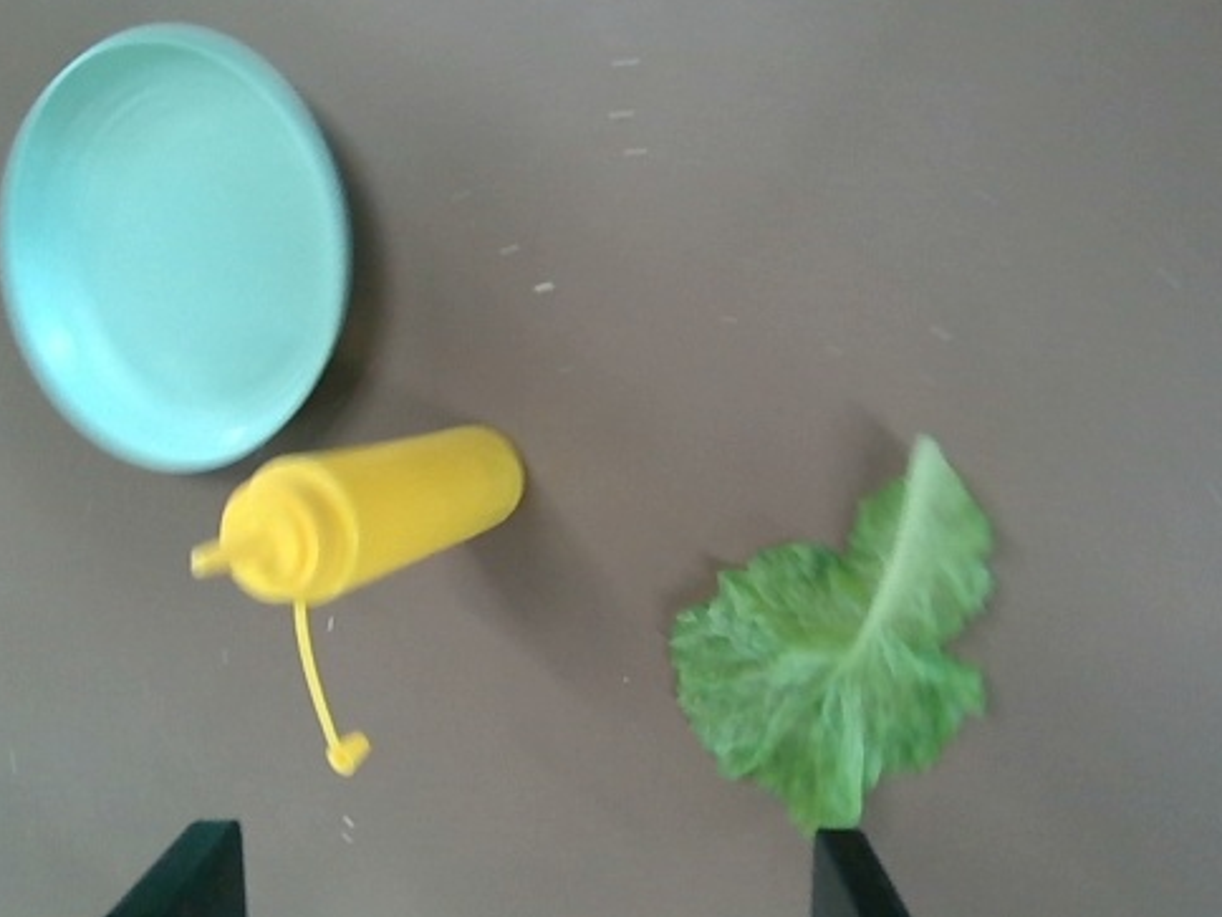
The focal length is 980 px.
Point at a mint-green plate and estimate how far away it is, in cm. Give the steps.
Location: (172, 193)
Endpoints: (174, 26), (174, 471)
Apparent span = 471 - 26 = 445 px
Physical span ≈ 20.2 cm
Distance = focal length * physical span / apparent span = 980 * 20.2 / 445 = 44.5 cm
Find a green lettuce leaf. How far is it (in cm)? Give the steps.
Location: (824, 685)
Endpoints: (711, 751), (985, 565)
Apparent span = sqrt((985 - 711)^2 + (751 - 565)^2) = 331 px
Physical span ≈ 13.8 cm
Distance = focal length * physical span / apparent span = 980 * 13.8 / 331 = 40.9 cm
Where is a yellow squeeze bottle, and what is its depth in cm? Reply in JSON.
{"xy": [319, 526], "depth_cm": 30.6}
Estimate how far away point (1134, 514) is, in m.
0.36
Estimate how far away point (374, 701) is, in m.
0.49
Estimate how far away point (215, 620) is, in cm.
51.6
